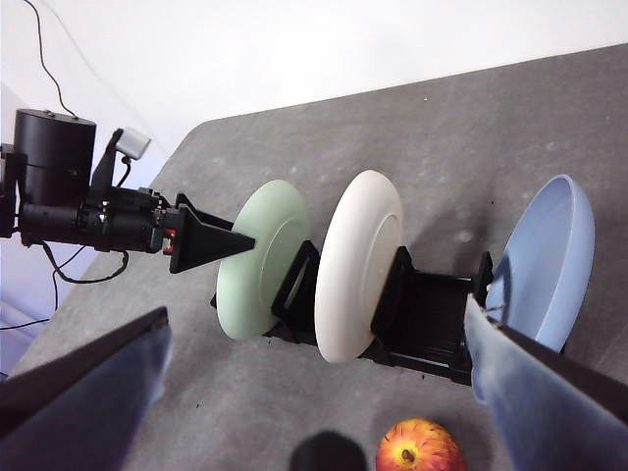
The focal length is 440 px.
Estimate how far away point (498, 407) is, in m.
0.114
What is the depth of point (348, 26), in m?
0.772
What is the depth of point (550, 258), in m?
0.388
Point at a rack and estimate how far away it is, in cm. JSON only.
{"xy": [422, 314], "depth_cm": 50.8}
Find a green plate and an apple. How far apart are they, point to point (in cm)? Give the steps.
Green plate: at (260, 261), depth: about 47.1 cm
Apple: at (420, 446), depth: about 36.6 cm
Offset in the image plane: about 20.7 cm
Depth offset = 47.1 - 36.6 = 10.5 cm
Straight-line distance = sqrt(offset in the image plane^2 + depth offset^2) = sqrt(20.7^2 + 10.5^2) = 23.2 cm
